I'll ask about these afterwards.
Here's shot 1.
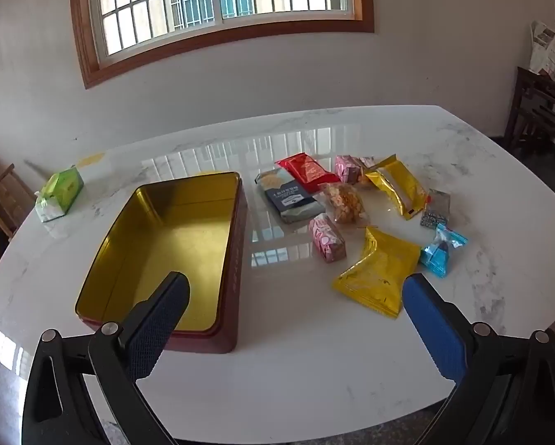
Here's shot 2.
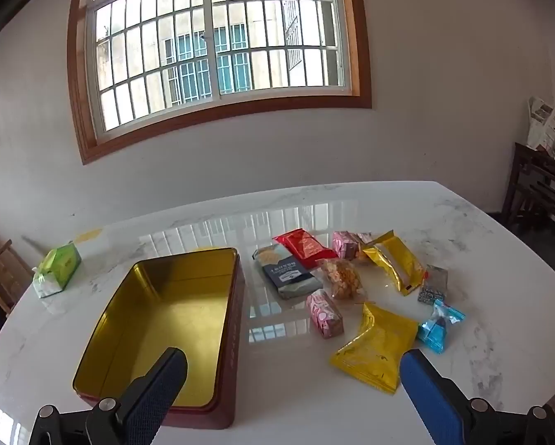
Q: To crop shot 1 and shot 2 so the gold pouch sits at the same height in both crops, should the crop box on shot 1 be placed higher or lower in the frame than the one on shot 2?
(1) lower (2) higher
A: 2
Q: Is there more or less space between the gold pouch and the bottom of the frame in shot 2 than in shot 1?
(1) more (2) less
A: 2
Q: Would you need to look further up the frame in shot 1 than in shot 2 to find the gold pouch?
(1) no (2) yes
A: 2
